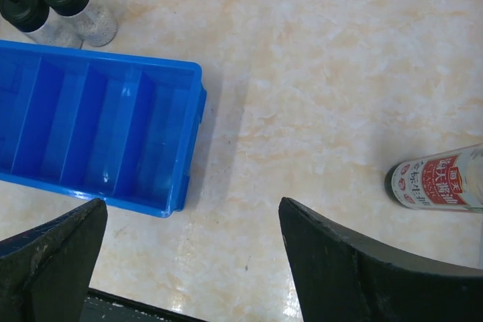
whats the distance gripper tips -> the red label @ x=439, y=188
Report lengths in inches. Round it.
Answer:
11 inches
